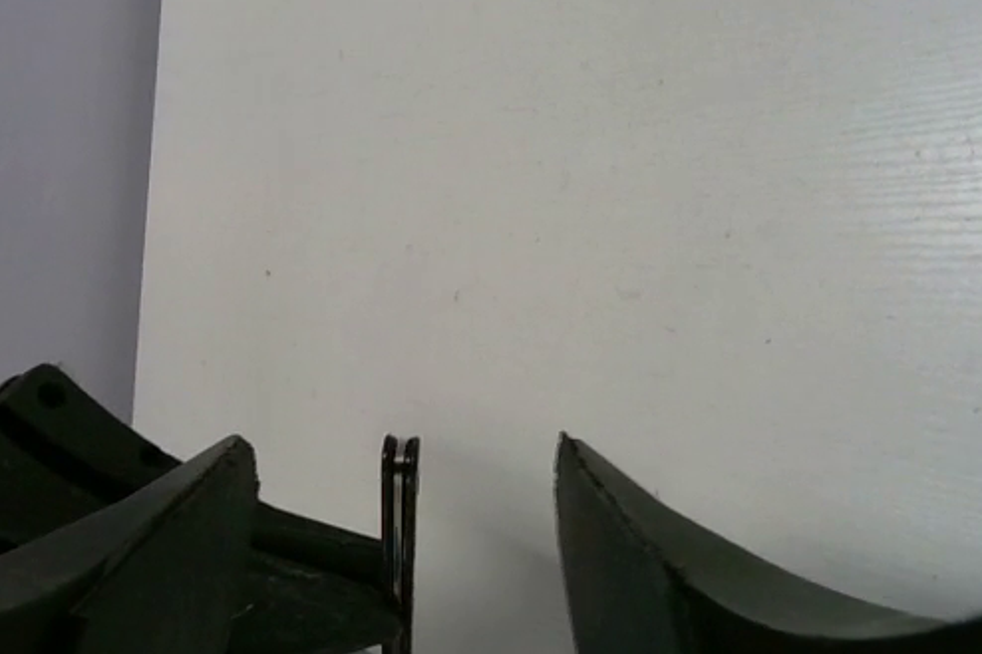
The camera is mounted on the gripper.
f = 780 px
(1) 2.1 centimeters forward along the gripper axis — would that still leave it short of the handle at pixel column 400, row 539? Write 1 for yes and 0 for no.
Solution: 0
